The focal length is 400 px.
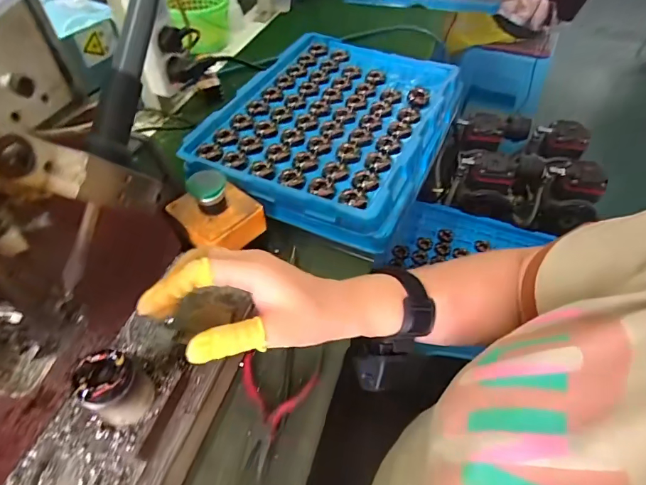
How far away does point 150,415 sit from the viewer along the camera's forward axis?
26.7cm

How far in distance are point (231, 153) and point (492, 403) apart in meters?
0.389

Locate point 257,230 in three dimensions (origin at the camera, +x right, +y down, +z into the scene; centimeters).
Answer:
(-7.0, -1.2, 42.5)

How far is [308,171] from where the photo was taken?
47.6 cm

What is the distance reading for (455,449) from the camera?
0.267m

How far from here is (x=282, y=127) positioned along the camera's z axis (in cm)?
53.2

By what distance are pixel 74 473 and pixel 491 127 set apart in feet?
3.299

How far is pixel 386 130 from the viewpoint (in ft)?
1.722

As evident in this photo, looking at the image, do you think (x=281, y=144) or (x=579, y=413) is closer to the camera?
(x=579, y=413)

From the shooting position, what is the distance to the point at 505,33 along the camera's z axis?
50.60 inches

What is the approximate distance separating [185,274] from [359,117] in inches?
14.50

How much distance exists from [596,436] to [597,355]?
44mm

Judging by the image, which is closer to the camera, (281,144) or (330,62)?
(281,144)

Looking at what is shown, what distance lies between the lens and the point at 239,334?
0.843ft

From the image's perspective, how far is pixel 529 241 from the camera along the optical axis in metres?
0.844

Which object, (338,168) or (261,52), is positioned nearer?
(338,168)

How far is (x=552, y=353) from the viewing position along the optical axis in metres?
0.252

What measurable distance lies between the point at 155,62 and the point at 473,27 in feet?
3.582

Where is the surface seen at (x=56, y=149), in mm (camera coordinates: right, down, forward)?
(-117, -41, 176)

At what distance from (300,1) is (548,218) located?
30.27 inches

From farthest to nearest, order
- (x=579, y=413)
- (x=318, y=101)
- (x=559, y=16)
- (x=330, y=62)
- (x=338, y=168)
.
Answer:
(x=559, y=16) → (x=330, y=62) → (x=318, y=101) → (x=338, y=168) → (x=579, y=413)

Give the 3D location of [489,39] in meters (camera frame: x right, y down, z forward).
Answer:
(0.551, -0.673, 1.328)

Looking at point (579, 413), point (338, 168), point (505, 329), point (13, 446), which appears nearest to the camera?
point (579, 413)
